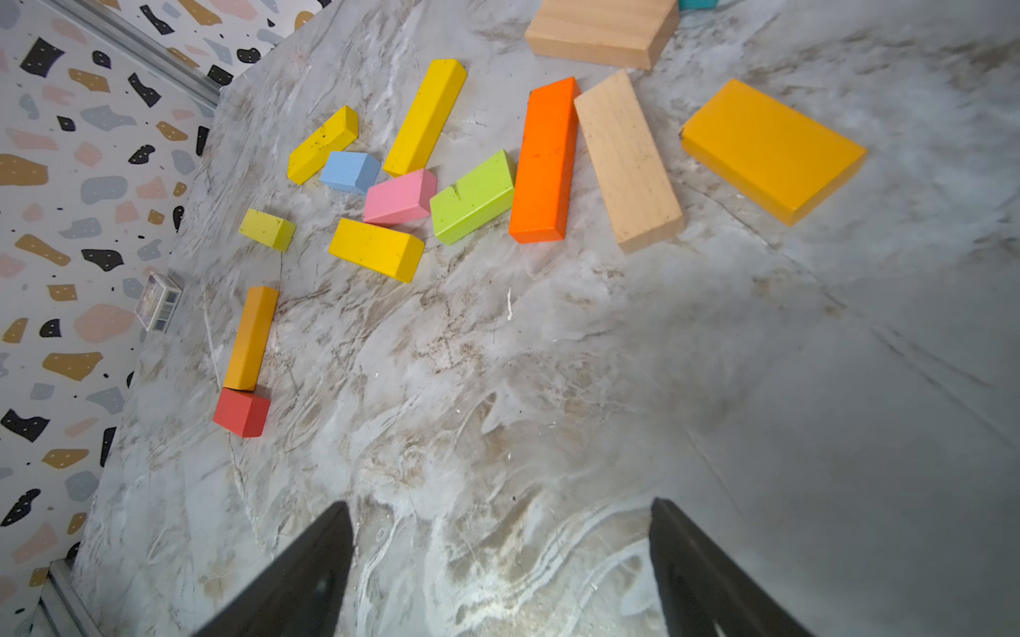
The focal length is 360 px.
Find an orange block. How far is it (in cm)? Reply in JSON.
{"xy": [543, 169], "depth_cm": 19.8}
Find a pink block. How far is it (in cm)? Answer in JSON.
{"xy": [398, 197], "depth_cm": 25.9}
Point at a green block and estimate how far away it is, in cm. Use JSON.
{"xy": [476, 200], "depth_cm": 21.9}
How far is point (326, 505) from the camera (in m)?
0.244
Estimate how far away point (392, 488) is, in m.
0.218
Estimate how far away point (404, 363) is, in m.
0.238
